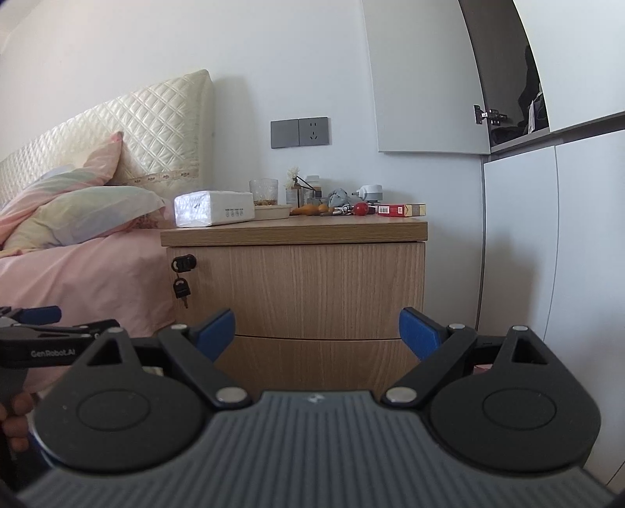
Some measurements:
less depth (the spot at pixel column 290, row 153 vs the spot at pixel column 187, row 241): The spot at pixel column 187, row 241.
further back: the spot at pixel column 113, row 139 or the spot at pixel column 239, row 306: The spot at pixel column 113, row 139.
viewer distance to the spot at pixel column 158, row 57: 795 millimeters.
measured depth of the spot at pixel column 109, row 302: 361 millimeters.
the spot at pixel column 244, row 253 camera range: 399 millimeters.
